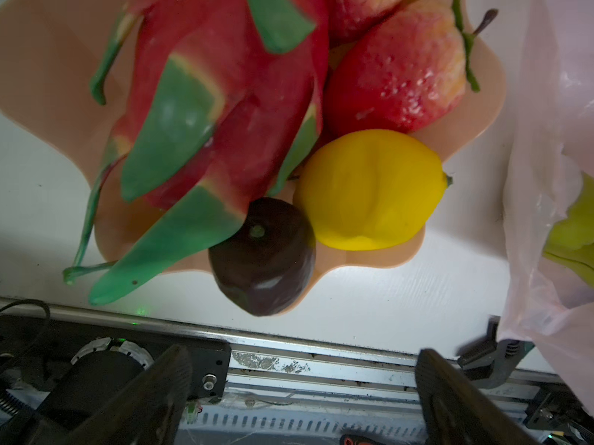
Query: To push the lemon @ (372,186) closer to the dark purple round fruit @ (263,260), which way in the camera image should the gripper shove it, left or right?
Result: Left.
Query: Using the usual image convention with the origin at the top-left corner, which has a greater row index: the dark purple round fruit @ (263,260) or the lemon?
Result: The dark purple round fruit.
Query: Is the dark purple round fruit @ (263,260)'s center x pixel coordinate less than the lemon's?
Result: Yes.
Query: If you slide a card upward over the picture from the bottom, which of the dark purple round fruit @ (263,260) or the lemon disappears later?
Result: The lemon.
